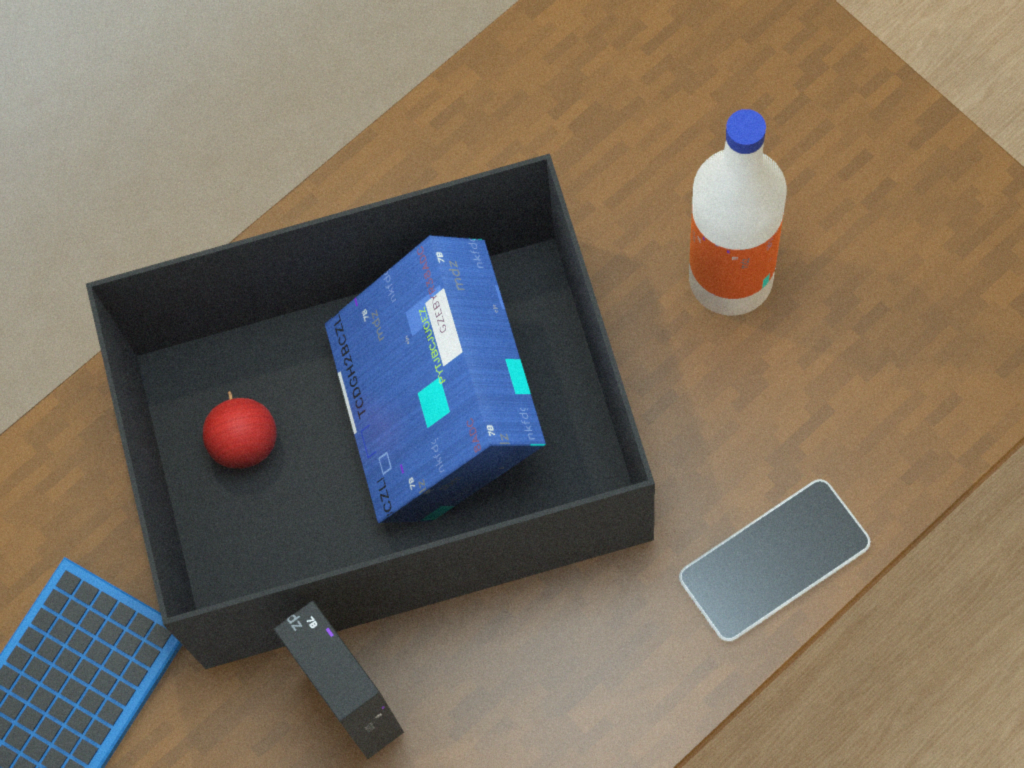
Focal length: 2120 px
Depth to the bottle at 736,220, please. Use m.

1.71 m

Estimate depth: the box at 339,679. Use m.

1.63 m

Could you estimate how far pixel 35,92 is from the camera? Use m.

2.09 m

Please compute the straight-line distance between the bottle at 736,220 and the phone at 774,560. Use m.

0.30 m

